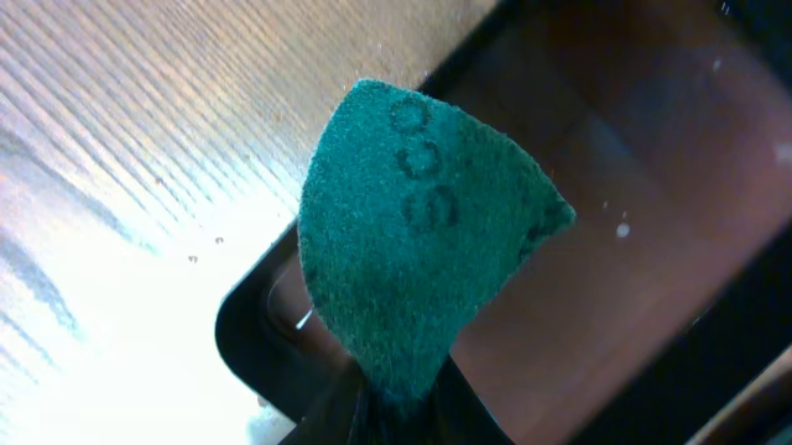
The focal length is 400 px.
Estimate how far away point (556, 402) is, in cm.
20.8
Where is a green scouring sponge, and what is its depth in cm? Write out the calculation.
Position in the image: (421, 235)
Opposite edges: (322, 319), (488, 124)
Apparent size = √((488 - 322)² + (319 - 124)²) = 256 px
True size ≈ 5.2 cm
Distance from the camera = focal length × true size / apparent size = 400 × 5.2 / 256 = 8.1 cm
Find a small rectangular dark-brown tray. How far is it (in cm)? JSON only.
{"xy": [644, 249], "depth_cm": 20.1}
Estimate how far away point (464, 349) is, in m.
0.203
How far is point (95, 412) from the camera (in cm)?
19.6
